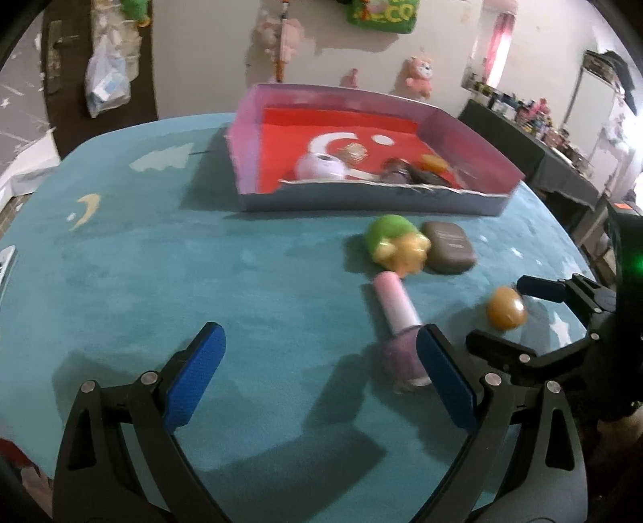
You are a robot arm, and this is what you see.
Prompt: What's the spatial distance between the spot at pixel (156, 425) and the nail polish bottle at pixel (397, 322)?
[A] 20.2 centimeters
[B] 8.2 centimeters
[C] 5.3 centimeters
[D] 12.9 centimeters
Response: D

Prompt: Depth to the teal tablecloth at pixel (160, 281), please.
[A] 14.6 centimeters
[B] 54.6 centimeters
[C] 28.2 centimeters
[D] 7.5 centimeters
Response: A

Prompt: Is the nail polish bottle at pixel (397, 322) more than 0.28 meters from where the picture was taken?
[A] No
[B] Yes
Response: A

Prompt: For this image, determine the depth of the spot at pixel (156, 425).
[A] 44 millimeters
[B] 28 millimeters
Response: A

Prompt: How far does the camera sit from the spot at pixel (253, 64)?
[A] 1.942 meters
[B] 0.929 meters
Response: B

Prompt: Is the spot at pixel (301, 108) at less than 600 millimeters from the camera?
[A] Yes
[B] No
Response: A

